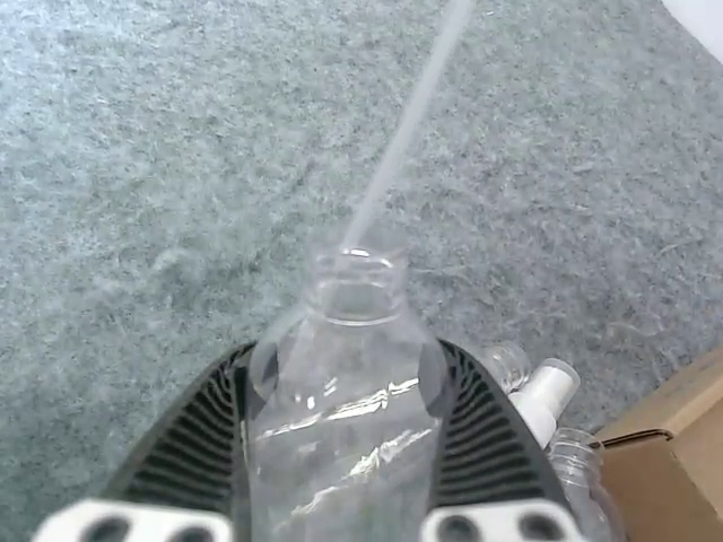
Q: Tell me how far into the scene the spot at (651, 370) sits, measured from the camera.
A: 0.241 m, roughly.
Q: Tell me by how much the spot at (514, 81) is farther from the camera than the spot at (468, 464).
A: 0.209 m farther.
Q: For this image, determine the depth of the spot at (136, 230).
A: I'd say 0.210 m.
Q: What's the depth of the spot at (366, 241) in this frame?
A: Around 0.230 m.
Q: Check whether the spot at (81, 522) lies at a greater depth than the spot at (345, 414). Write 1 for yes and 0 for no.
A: 0
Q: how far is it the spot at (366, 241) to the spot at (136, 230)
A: It comes to 0.096 m.
